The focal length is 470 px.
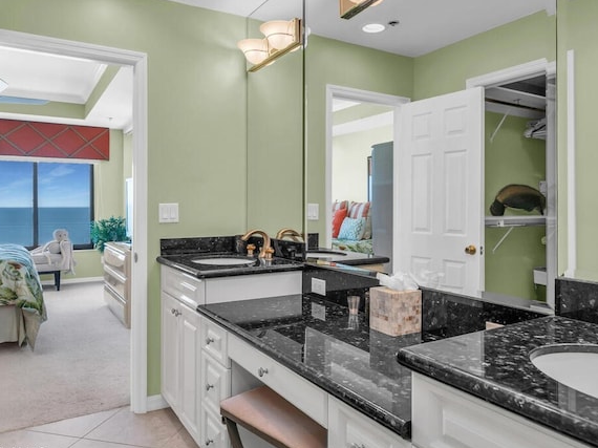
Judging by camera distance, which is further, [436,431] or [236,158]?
[236,158]

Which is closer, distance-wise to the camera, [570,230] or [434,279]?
[570,230]

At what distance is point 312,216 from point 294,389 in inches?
48.5

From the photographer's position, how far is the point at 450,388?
89cm

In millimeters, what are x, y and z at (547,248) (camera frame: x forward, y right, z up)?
(1371, 732, -71)

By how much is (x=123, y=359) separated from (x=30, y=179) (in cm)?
498

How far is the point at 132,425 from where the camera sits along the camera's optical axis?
8.74 ft

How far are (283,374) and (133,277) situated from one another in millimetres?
1713

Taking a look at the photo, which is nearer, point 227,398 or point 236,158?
point 227,398

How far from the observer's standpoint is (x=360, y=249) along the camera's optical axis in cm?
206

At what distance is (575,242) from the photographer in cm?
130

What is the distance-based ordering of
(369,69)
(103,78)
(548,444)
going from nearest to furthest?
1. (548,444)
2. (369,69)
3. (103,78)

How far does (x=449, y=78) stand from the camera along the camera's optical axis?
1613 millimetres

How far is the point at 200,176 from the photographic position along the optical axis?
3003 mm

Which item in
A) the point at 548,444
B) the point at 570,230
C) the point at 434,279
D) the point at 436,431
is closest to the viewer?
the point at 548,444

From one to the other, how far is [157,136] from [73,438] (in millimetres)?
1744

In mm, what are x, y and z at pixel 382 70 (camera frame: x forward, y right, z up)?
(1927, 347, 638)

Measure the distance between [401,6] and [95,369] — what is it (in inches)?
129

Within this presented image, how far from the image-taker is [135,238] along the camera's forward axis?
2858mm

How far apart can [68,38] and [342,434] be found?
2518 millimetres

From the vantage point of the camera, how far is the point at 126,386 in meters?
3.23

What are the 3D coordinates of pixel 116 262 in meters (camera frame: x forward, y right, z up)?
(5.15, -2.00, -0.43)

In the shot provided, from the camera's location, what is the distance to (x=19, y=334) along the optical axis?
4.14 meters
